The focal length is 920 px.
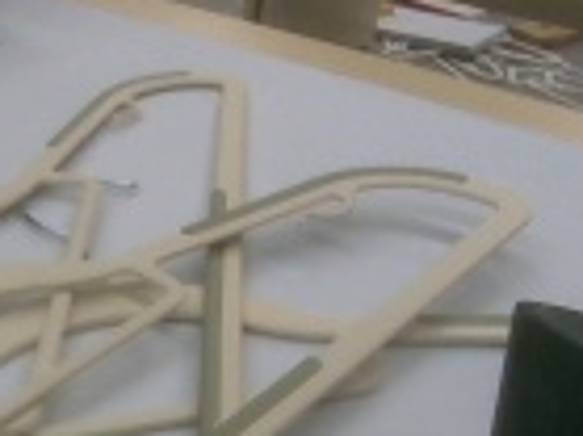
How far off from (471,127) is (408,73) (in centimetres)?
12.0

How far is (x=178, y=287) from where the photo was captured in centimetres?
32.3

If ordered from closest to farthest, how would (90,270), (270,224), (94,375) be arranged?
(94,375), (90,270), (270,224)

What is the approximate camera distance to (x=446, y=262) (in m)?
0.35

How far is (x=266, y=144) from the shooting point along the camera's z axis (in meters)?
0.44

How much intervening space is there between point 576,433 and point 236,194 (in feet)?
0.97

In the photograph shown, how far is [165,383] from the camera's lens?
283 mm

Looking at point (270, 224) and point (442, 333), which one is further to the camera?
point (270, 224)

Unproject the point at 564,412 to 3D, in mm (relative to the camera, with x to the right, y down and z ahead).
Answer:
(26, 20, 99)

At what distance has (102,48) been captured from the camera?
0.51 meters

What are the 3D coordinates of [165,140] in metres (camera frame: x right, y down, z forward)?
(-0.059, -0.036, 0.426)

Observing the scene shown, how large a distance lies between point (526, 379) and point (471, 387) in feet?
0.68

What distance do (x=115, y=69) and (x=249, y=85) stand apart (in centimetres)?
7.2

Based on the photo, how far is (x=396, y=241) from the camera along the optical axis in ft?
1.24

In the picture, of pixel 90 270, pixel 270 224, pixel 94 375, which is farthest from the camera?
pixel 270 224

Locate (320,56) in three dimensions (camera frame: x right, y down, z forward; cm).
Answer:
(1.4, -10.0, 60.0)

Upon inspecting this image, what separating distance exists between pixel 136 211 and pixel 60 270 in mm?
58

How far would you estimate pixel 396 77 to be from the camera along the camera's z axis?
1.895 ft

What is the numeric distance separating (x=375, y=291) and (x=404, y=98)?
18.2 cm

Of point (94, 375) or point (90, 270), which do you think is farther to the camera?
point (90, 270)

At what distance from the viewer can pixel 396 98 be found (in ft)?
1.64

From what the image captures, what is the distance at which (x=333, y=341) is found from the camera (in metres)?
0.31
